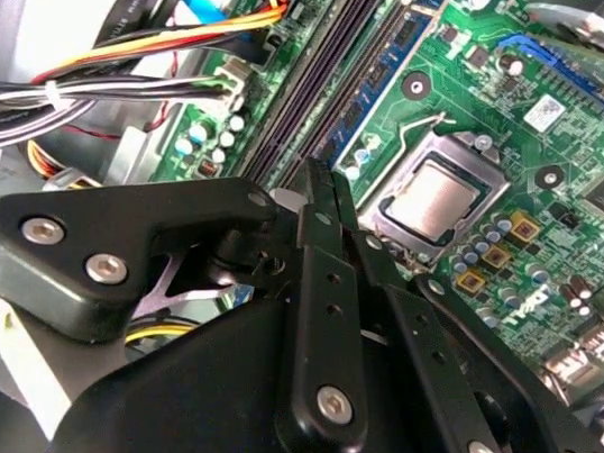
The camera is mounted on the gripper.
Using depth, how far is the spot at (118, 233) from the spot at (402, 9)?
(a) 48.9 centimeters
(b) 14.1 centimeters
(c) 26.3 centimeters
(b)
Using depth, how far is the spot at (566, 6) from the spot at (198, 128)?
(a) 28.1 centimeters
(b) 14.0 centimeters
(b)
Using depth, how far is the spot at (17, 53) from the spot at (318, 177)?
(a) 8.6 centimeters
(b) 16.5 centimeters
(b)
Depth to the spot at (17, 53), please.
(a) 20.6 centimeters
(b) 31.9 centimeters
(a)
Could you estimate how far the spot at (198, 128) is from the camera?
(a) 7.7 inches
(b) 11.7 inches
(a)
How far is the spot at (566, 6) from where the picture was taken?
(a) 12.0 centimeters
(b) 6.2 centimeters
(a)
